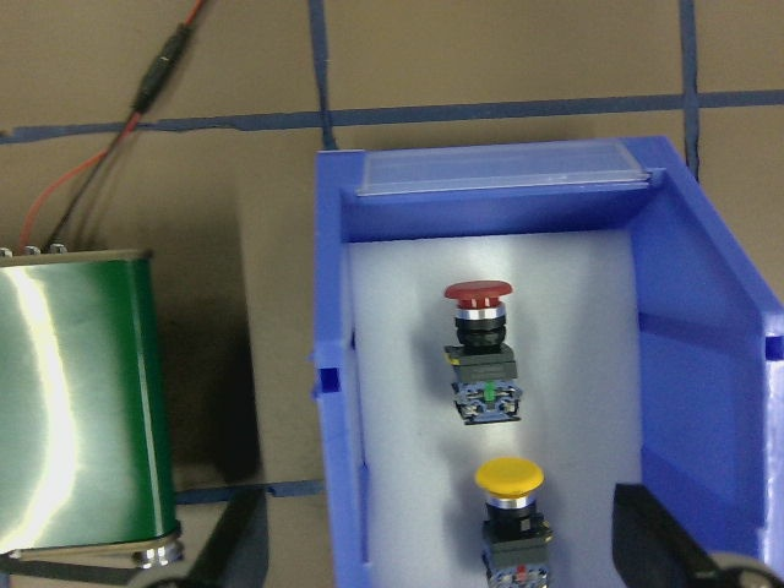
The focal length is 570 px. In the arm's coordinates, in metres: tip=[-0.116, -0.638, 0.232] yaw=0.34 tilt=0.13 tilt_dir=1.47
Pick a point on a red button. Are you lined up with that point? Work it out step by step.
Red button: at (483, 293)
Spot straight below the gripper: (397, 386)
Offset right in the picture ≈ 0.048 m
Offset up in the picture ≈ 0.058 m
Picture right, in the arm's axes = (cos(yaw), sin(yaw)) = (cos(0.34), sin(0.34)) = (0.943, 0.333)
Picture up, in the arm's axes = (-sin(yaw), cos(yaw)) = (-0.333, 0.943)
Move = offset right × picture right + offset up × picture up = 0.048 × (0.943, 0.333) + 0.058 × (-0.333, 0.943) = (0.026, 0.071) m
Goal = tip + move = (-0.116, -0.638) + (0.026, 0.071) = (-0.090, -0.567) m
Length of the move = √(0.026² + 0.071²) = 0.076 m
Lined up (within 0.02 m)? 0.076 ≥ 0.02, so no
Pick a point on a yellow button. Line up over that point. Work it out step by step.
Yellow button: at (505, 477)
Spot straight below the gripper: (397, 386)
Offset right in the picture ≈ 0.062 m
Offset up in the picture ≈ -0.052 m
Picture right, in the arm's axes = (cos(yaw), sin(yaw)) = (cos(0.34), sin(0.34)) = (0.943, 0.333)
Picture up, in the arm's axes = (-sin(yaw), cos(yaw)) = (-0.333, 0.943)
Move = offset right × picture right + offset up × picture up = 0.062 × (0.943, 0.333) + (-0.052) × (-0.333, 0.943) = (0.076, -0.028) m
Goal = tip + move = (-0.116, -0.638) + (0.076, -0.028) = (-0.040, -0.666) m
Length of the move = √(0.076² + (-0.028)²) = 0.081 m
Already lined up (within 0.02 m)? 0.081 ≥ 0.02, so no
